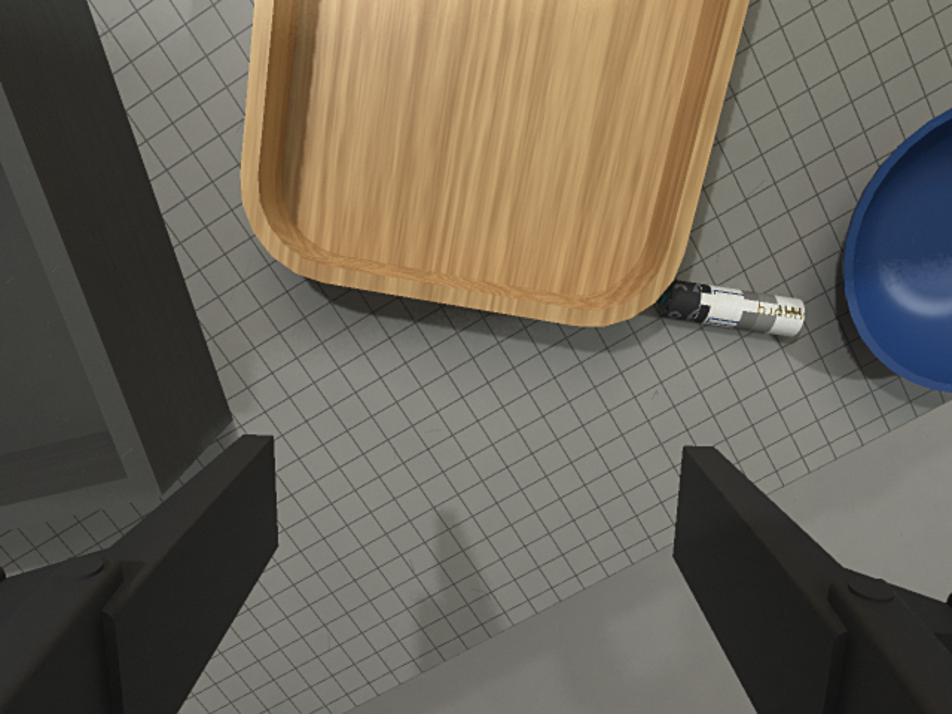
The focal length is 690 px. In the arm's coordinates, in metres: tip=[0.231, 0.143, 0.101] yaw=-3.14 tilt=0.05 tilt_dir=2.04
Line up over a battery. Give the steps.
Battery: at (732, 308)
Spot straight below the gripper: (472, 338)
Offset right in the picture ≈ 0.093 m
Offset up in the picture ≈ 0.017 m
Picture right, in the arm's axes = (cos(yaw), sin(yaw)) = (cos(-3.14), sin(-3.14)) = (-1.000, -0.002)
Picture up, in the arm's axes = (-sin(yaw), cos(yaw)) = (0.002, -1.000)
Move = offset right · picture right + offset up · picture up = 0.093 · (-1.000, -0.002) + 0.017 · (0.002, -1.000) = (-0.093, -0.017) m
Goal = tip + move = (0.231, 0.143) + (-0.093, -0.017) = (0.138, 0.126) m
Length of the move = √((-0.093)² + (-0.017)²) = 0.095 m
Lined up already (within 0.02 m)? 0.095 ≥ 0.02, so no
